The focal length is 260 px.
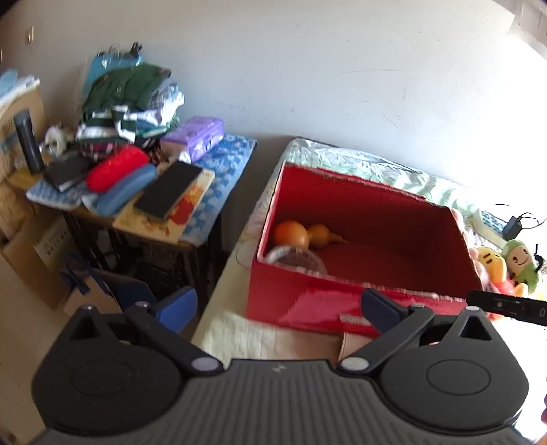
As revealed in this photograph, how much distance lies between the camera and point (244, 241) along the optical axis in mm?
429

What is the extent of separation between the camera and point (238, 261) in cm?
39.5

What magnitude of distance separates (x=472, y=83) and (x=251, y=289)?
0.80 m

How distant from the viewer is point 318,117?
71.0 cm

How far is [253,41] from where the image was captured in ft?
1.91

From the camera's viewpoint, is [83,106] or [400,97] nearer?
[83,106]

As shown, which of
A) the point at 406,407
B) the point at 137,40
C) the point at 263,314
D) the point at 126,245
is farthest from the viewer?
the point at 126,245

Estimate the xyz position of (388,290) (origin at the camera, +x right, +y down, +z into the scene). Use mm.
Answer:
(108, 63, 237)

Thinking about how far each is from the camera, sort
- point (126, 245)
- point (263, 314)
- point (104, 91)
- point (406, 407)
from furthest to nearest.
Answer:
point (126, 245), point (104, 91), point (263, 314), point (406, 407)

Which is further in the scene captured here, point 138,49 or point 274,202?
point 138,49

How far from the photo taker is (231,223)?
3.515 ft

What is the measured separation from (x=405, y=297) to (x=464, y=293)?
144 mm

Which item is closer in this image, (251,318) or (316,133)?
(251,318)

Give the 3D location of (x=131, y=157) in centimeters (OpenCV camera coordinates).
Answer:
(-33.3, -15.6, 47.9)

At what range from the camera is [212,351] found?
0.29m

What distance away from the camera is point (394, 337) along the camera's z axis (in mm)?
71

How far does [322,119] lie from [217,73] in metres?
0.36

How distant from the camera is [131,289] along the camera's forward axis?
0.75m

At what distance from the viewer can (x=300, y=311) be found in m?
0.28

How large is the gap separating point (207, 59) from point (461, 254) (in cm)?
81.7

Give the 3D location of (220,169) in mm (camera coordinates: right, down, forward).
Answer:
(-145, -138, 579)

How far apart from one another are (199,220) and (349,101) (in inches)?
20.97

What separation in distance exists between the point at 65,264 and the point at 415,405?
0.88 m
